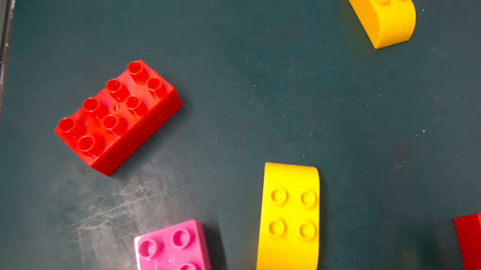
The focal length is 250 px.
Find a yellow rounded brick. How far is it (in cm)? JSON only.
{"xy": [288, 220], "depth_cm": 13.3}
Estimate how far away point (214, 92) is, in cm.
17.7
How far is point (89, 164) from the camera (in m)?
0.14
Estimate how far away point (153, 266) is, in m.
0.12
